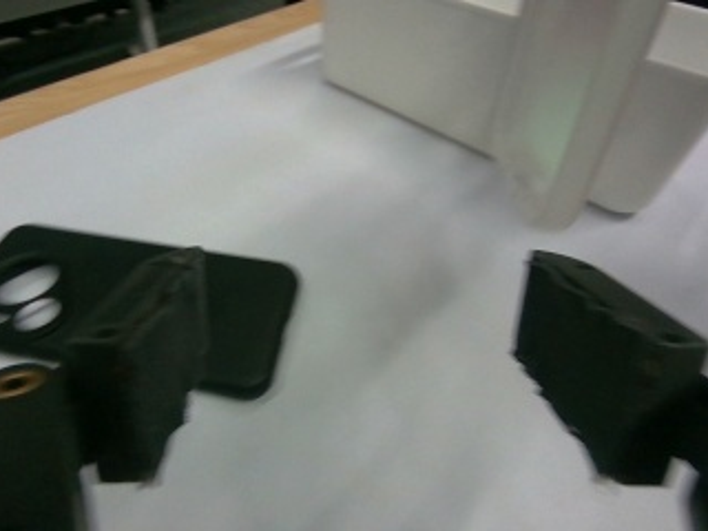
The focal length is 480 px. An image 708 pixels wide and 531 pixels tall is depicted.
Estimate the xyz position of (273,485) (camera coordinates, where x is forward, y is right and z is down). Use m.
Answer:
(0.183, -0.031, 0.085)

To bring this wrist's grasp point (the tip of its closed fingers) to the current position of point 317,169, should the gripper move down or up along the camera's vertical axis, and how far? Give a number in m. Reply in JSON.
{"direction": "up", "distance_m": 0.072}

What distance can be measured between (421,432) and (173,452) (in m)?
0.102

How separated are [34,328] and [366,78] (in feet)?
0.927

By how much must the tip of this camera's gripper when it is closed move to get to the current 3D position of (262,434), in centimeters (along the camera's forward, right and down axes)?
(8.2, -3.9, 6.3)

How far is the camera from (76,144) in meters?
0.322

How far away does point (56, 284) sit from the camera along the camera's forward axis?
0.742 ft

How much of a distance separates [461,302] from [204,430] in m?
0.141

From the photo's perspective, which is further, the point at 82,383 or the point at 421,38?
the point at 421,38

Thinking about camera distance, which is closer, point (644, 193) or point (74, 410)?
point (74, 410)

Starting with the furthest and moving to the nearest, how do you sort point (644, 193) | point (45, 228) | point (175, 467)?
point (644, 193) > point (45, 228) > point (175, 467)

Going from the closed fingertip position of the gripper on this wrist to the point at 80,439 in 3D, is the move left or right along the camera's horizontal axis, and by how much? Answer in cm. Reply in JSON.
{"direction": "left", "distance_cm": 4.0}

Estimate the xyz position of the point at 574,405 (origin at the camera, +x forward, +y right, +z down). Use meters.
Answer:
(0.087, 0.038, 0.025)

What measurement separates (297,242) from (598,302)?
0.207 m

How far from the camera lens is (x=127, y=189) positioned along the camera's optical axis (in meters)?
0.294

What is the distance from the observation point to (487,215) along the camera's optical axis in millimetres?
304

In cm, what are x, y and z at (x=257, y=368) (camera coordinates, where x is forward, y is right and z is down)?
(20.7, -4.2, 4.5)

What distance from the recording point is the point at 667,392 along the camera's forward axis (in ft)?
0.235

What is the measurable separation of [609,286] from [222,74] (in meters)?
0.395

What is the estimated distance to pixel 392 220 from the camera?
29.5 centimetres

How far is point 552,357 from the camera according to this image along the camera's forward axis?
9.3 cm

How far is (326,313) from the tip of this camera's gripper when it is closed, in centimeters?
13.0

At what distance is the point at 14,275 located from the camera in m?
0.228

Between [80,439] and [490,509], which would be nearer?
[80,439]

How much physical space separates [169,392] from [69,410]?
18 mm

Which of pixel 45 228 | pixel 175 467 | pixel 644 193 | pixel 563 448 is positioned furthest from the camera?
pixel 644 193

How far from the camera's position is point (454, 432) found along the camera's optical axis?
0.206 metres
